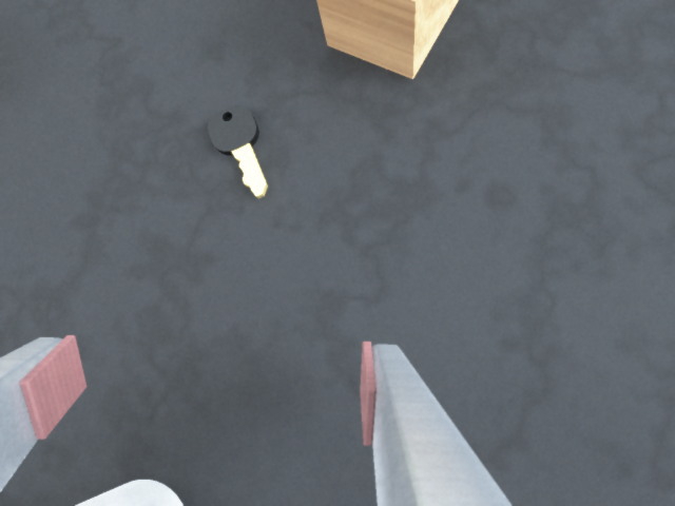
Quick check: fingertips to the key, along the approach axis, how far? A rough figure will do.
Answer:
71 mm
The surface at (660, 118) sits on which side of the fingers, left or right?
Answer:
right
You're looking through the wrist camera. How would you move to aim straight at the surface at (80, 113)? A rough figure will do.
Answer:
76 mm to the left, then 56 mm up
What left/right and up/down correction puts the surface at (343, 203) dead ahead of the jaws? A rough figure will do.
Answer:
33 mm to the right, then 28 mm up
